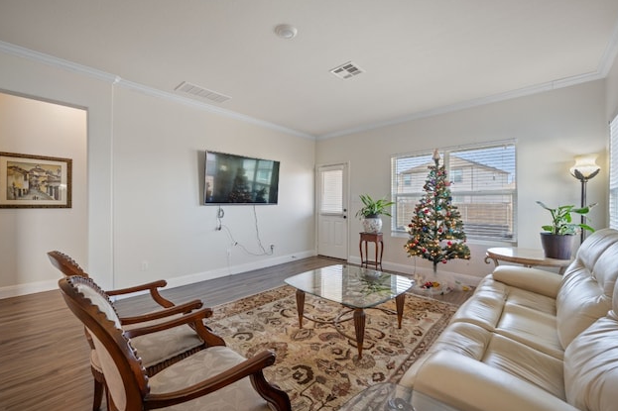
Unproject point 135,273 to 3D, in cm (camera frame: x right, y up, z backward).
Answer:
(-231, -91, -348)

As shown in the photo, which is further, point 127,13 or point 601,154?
point 601,154

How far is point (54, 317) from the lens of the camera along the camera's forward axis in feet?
9.25

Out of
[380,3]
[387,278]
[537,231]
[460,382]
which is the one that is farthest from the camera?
[537,231]

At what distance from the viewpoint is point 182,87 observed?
3495 mm

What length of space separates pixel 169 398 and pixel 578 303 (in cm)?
209

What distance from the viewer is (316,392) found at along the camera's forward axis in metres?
1.68

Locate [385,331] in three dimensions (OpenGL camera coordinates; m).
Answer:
(0.72, -1.19, -2.46)

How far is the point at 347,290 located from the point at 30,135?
4.78m

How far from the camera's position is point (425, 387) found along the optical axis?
3.16 feet

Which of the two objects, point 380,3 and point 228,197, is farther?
point 228,197

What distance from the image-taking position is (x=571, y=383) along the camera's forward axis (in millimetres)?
975

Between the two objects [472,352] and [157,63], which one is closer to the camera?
[472,352]

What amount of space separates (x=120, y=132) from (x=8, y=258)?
2.24 meters

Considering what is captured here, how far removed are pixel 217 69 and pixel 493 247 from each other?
14.3 ft

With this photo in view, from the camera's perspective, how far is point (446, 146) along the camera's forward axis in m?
4.16

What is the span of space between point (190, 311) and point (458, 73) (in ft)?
11.9

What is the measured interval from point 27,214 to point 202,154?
246cm

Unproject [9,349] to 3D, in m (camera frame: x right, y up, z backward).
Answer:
(-2.49, -1.20, -2.19)

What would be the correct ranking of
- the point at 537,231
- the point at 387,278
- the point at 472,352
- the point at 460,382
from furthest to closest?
the point at 537,231 → the point at 387,278 → the point at 472,352 → the point at 460,382

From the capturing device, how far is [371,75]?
3128mm

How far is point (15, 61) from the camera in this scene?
8.75 feet

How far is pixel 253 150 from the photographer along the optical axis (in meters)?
4.78
